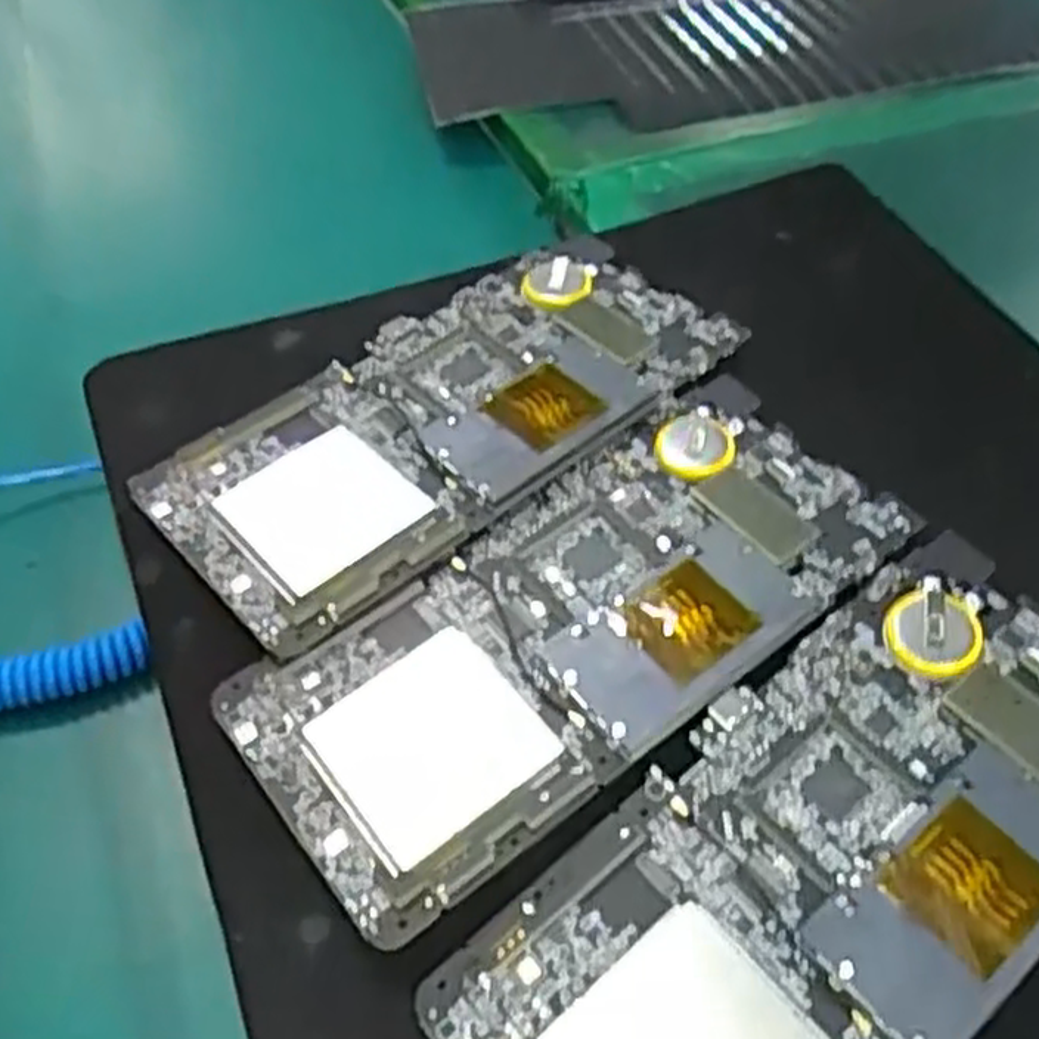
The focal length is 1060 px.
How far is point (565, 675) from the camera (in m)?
0.237
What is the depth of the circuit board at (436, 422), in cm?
27.8
